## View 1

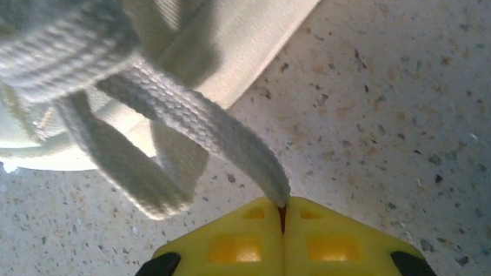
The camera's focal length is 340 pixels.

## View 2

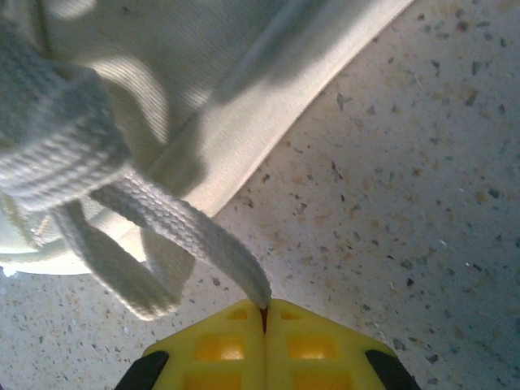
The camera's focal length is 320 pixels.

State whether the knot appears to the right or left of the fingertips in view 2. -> left
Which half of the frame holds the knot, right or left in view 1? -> left
